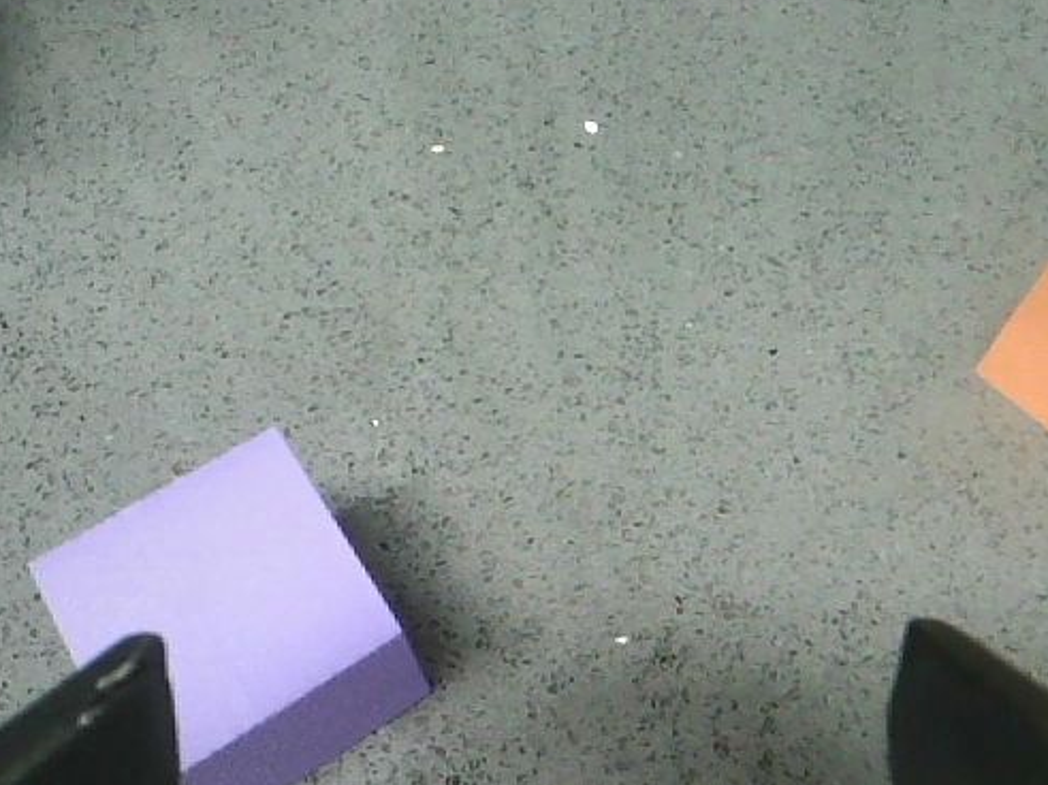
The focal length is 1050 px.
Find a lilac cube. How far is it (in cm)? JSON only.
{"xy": [229, 562], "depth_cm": 23.2}
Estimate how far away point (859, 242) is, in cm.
34.0
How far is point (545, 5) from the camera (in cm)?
38.8
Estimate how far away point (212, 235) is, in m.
0.344
